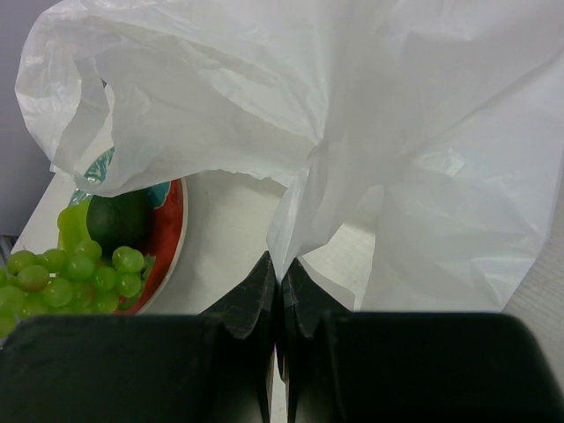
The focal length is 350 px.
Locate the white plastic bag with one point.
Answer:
(291, 98)

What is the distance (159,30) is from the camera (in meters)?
0.197

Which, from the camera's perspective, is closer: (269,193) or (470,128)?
(470,128)

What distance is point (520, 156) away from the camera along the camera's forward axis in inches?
8.77

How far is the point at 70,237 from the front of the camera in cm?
36.4

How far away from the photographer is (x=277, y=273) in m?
0.113

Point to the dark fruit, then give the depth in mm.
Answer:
(119, 221), 328 mm

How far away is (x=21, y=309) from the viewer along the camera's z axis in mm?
221

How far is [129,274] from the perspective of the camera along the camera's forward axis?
29.3 centimetres

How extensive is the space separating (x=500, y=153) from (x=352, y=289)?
0.136 metres

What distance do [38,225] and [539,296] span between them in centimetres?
60.4

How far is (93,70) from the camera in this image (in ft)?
0.701

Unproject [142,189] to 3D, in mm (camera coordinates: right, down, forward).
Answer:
(-141, -21, 358)

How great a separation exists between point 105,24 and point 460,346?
24.2 cm

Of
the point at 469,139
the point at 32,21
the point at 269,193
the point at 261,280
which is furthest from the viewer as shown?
the point at 32,21

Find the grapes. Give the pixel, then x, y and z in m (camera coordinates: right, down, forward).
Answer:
(71,274), at (-0.151, 0.047, 0.251)

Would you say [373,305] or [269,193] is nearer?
[373,305]

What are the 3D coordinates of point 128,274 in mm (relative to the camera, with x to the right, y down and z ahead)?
(-127, 54, 291)

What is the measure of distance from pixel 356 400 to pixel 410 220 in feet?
0.772

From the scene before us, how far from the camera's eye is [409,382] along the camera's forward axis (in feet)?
0.095
